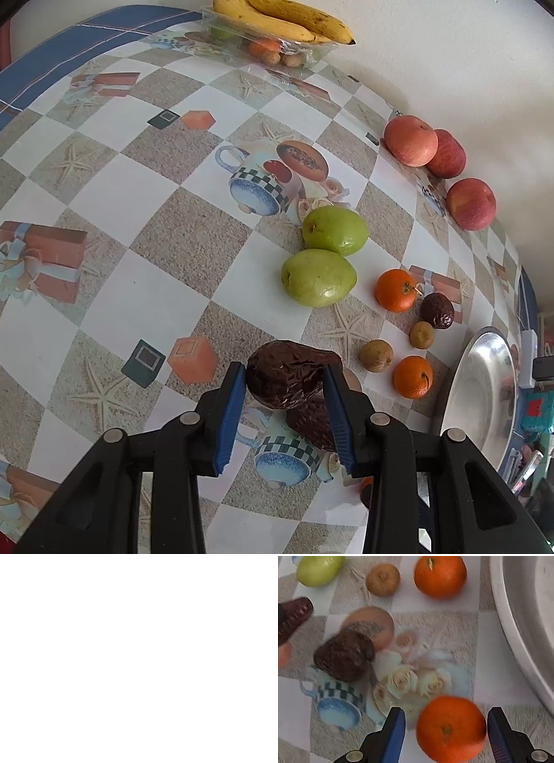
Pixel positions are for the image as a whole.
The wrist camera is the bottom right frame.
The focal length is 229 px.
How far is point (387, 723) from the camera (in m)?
0.100
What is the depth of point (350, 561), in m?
0.189
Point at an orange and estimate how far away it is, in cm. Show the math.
Location: (451, 730)
Endpoints: (415, 730), (486, 730)
Apparent size = 486 - 415 = 71 px
Real size ~ 3.6 cm
Distance from the camera = focal length * real size / apparent size = 229 * 3.6 / 71 = 11.6 cm
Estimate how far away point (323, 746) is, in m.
0.153
